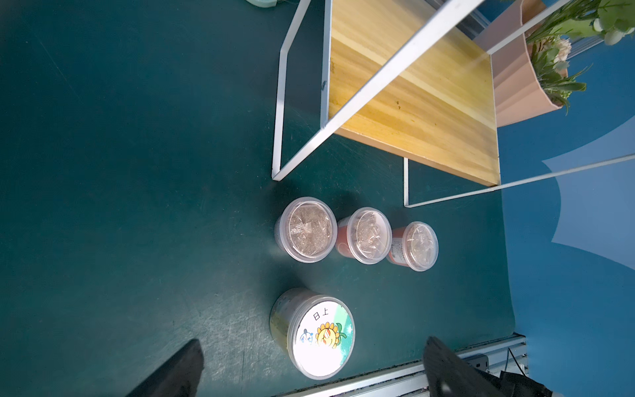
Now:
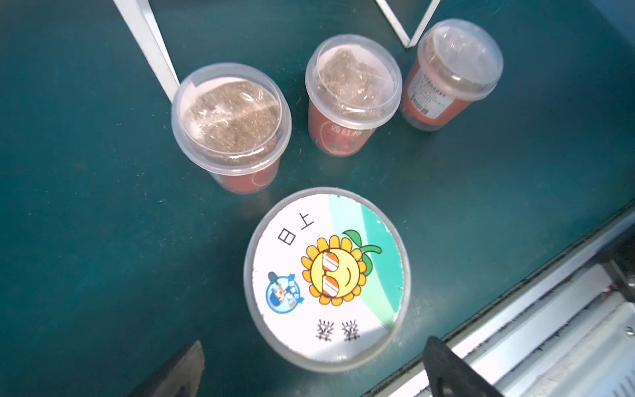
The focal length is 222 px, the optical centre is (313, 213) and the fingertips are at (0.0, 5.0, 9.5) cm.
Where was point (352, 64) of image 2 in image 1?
[373, 224]
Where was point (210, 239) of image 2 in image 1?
[258, 270]
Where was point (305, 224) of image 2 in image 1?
[324, 313]
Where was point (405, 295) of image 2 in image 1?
[346, 359]
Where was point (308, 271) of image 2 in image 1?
[318, 334]
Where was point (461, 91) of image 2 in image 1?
[411, 264]
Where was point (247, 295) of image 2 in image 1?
[292, 333]
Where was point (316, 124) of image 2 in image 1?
[340, 239]
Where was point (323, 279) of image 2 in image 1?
[322, 340]
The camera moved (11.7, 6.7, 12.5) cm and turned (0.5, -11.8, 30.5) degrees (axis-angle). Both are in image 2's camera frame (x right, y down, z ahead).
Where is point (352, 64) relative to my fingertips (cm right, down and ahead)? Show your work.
Match in image 1: (373, 224)
Lens distortion: small, but non-square pixels can throw off triangulation
Depth ≈ 18.0 cm
Right of the camera ≈ 3.2 cm
Down from the camera ≈ -11.4 cm
Offset = (right, down, depth) − fingertips = (3.2, -11.4, 18.0) − (0.0, 5.0, 9.5) = (3.2, -16.4, 8.5) cm
Between the fingers? no
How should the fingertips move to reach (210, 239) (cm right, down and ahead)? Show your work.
Match in image 1: (258, 270)
Lens distortion: small
Without the rotation = (258, 270) rotated by (-0.5, 11.8, -30.5) degrees = (339, 279)
Parallax in x = 339 − 210 = 129 px
Pixels from centre = 339 − 313 = 26 px
Depth = (focal length × move right − pixels from centre × move ahead) ÷ parallax = (222 × 11.7 − 26 × 12.5) ÷ 129 = (2597.4 − 325) ÷ 129 = 2272.4 ÷ 129 = 17.6 cm
Right of the camera ≈ -8.2 cm
Down from the camera ≈ 1.9 cm
Offset = (right, down, depth) − fingertips = (-8.2, 1.9, 17.6) − (0.0, 5.0, 9.5) = (-8.2, -3.1, 8.1) cm
Between the fingers? no
